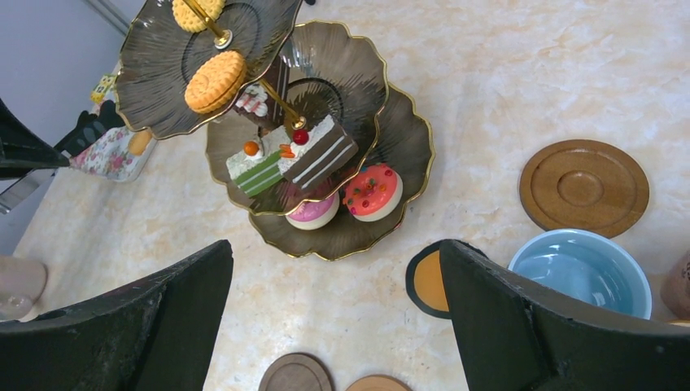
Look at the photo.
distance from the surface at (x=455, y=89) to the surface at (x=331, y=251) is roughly 26 cm
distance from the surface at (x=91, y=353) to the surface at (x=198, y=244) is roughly 47 cm
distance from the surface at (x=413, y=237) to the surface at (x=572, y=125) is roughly 21 cm
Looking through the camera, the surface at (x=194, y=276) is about 11 cm away.
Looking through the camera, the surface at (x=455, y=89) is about 46 cm away.
